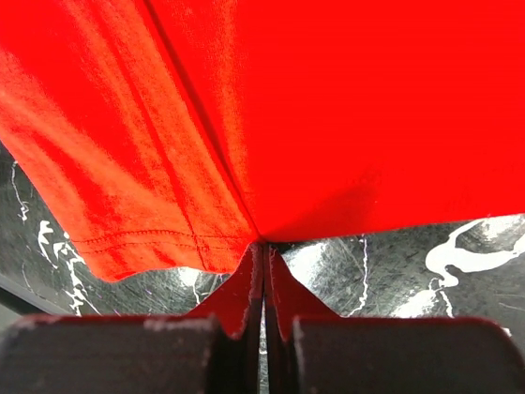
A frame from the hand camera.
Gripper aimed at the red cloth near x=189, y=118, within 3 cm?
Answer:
No
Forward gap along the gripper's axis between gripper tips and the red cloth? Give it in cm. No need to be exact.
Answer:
2 cm
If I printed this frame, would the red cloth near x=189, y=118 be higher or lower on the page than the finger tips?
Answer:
Higher
